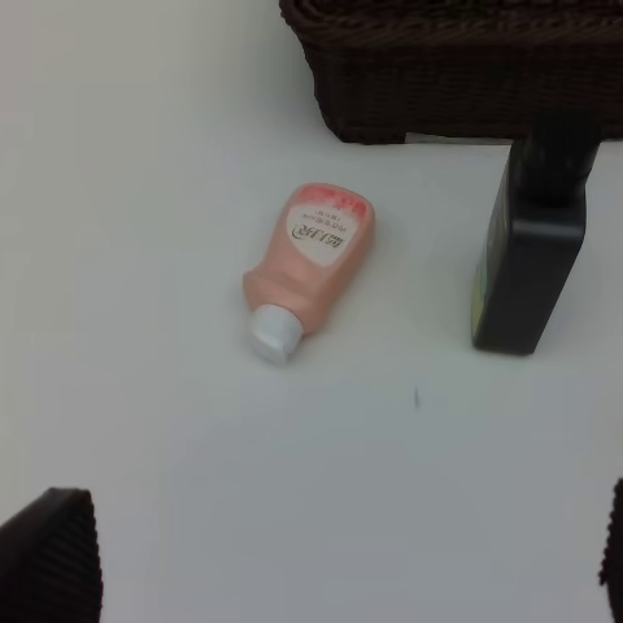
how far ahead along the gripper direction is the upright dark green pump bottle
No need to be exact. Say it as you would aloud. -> Two hundred thirty-eight millimetres
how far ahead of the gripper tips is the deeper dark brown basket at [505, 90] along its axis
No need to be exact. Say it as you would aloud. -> Four hundred millimetres
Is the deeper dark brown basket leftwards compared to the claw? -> No
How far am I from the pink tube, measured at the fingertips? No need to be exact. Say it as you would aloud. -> Three hundred nine millimetres
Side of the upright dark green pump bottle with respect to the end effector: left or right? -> Right
